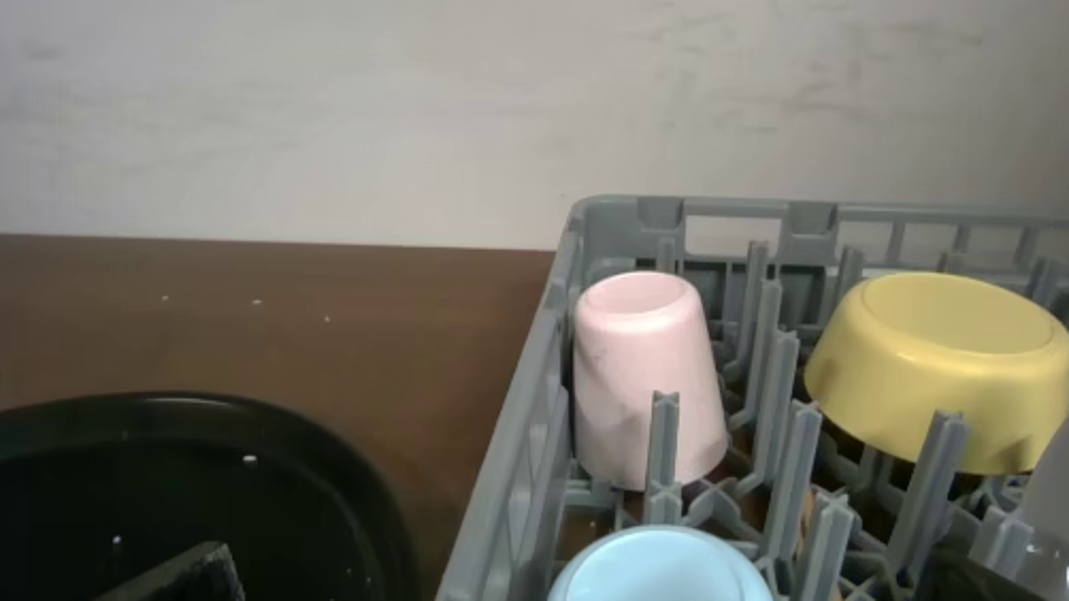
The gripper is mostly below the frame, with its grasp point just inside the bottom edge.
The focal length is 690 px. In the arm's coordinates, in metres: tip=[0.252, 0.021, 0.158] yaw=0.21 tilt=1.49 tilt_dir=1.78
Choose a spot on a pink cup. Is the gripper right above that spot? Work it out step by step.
Pink cup: at (642, 339)
Spot straight below the gripper: below the picture
Gap right in the picture ≈ 0.030 m
Gap up in the picture ≈ 0.193 m
Picture right, in the arm's axes = (cos(yaw), sin(yaw)) = (cos(0.21), sin(0.21)) = (0.978, 0.208)
Picture up, in the arm's axes = (-sin(yaw), cos(yaw)) = (-0.208, 0.978)
Move = gap right × picture right + gap up × picture up = 0.030 × (0.978, 0.208) + 0.193 × (-0.208, 0.978) = (-0.011, 0.195) m
New position = tip + move = (0.252, 0.021) + (-0.011, 0.195) = (0.241, 0.216) m
Distance to move = √((-0.011)² + 0.195²) = 0.195 m
Lined up (within 0.02 m)? 0.195 ≥ 0.02, so no
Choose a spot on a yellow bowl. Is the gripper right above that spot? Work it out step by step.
Yellow bowl: at (940, 342)
Spot straight below the gripper: below the picture
Gap right in the picture ≈ 0.157 m
Gap up in the picture ≈ 0.190 m
Picture right, in the arm's axes = (cos(yaw), sin(yaw)) = (cos(0.21), sin(0.21)) = (0.978, 0.208)
Picture up, in the arm's axes = (-sin(yaw), cos(yaw)) = (-0.208, 0.978)
Move = gap right × picture right + gap up × picture up = 0.157 × (0.978, 0.208) + 0.190 × (-0.208, 0.978) = (0.114, 0.218) m
New position = tip + move = (0.252, 0.021) + (0.114, 0.218) = (0.366, 0.239) m
Distance to move = √(0.114² + 0.218²) = 0.246 m
Lined up (within 0.02 m)? 0.246 ≥ 0.02, so no
